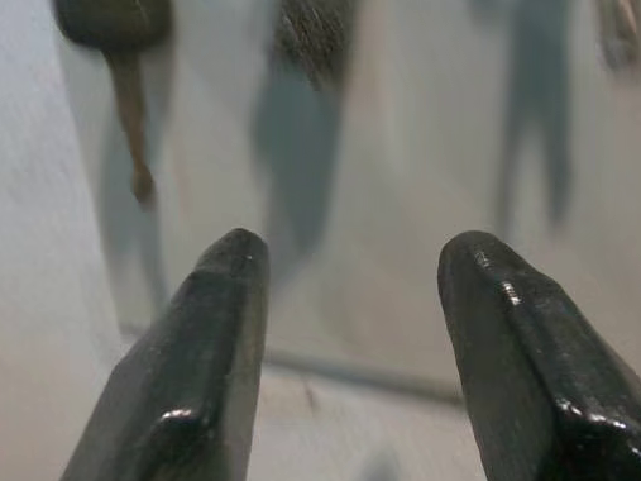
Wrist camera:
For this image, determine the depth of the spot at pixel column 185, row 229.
The spot at pixel column 185, row 229 sits about 0.185 meters away.
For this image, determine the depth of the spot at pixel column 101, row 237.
The spot at pixel column 101, row 237 sits about 0.208 meters away.
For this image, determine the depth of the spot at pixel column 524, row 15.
The spot at pixel column 524, row 15 sits about 0.121 meters away.
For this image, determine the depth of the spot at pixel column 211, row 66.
The spot at pixel column 211, row 66 sits about 0.158 meters away.
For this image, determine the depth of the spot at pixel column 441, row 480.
The spot at pixel column 441, row 480 sits about 0.177 meters away.
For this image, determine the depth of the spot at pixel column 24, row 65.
The spot at pixel column 24, row 65 sits about 0.196 meters away.
